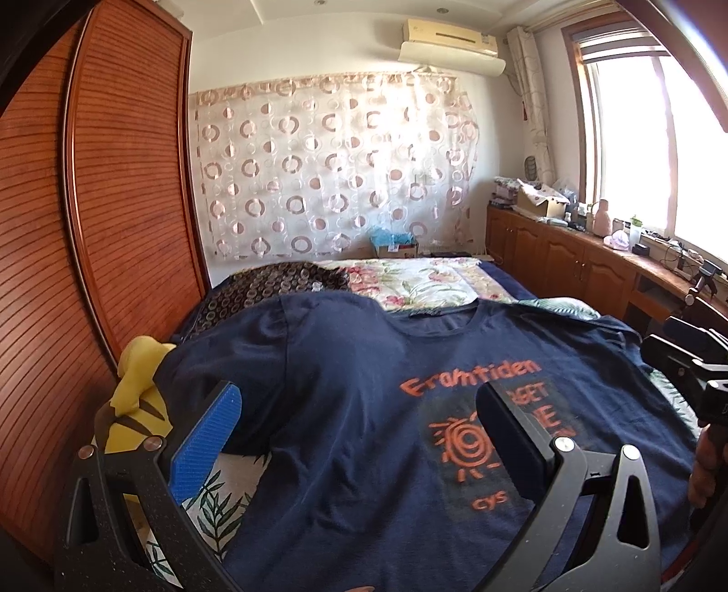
What's nearer the camera in this picture, the surface at 159,433 or the surface at 385,398?
The surface at 385,398.

What's nearer the camera in this picture, the surface at 327,222 or the surface at 155,264?
The surface at 155,264.

What's nearer the camera in this picture, the surface at 202,459 or the surface at 346,190?
The surface at 202,459.

How much distance separates the camera from the surface at 265,176? Measure in centimeters.
182.7 cm.

